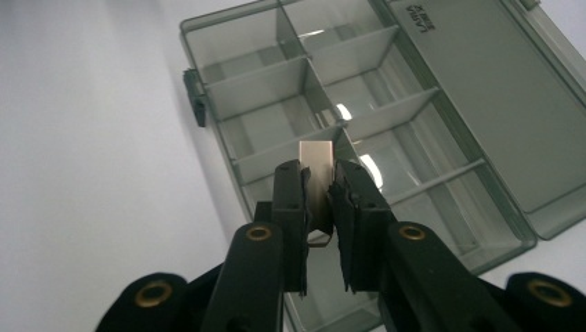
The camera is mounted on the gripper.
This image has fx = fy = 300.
<question>Checking: how far is the open organizer box located at 442,109 from my camera right now? Reply in plain English.</question>
<answer>Maybe 0.178m.</answer>
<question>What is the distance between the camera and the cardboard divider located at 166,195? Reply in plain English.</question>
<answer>This image doesn't seem to have a cardboard divider in it.</answer>
<question>Camera-to-thin divider located at 317,152 range? Reply in plain English.</question>
<answer>It's about 0.116m away.</answer>
